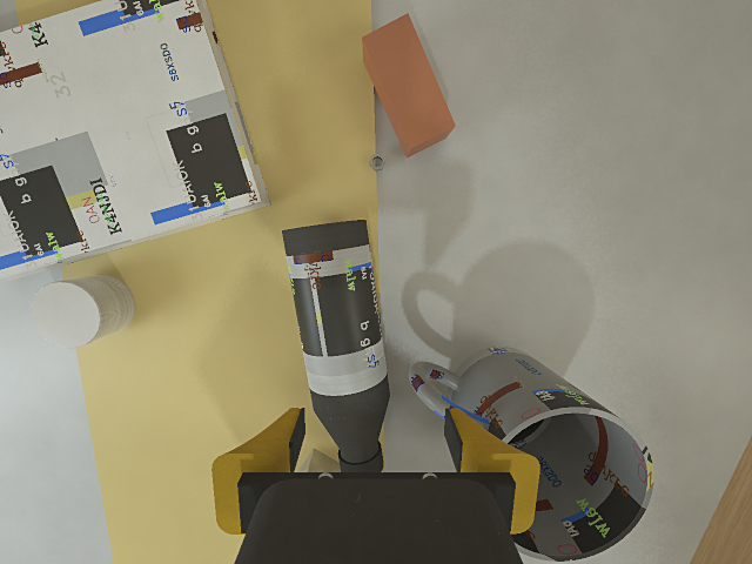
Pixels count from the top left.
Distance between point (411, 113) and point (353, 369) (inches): 6.0 in
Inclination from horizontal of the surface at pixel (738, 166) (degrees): 0°
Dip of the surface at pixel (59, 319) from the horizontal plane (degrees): 0°
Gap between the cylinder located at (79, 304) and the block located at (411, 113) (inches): 8.4 in
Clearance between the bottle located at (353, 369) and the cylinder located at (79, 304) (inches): 4.7 in
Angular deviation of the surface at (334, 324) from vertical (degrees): 90°
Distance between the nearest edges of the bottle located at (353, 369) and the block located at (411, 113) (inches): 1.9 in
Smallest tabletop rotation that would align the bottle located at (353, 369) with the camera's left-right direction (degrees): 82°
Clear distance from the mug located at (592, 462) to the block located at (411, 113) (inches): 5.1 in
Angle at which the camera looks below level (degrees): 81°
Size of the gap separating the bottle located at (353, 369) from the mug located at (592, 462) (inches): 0.6 in
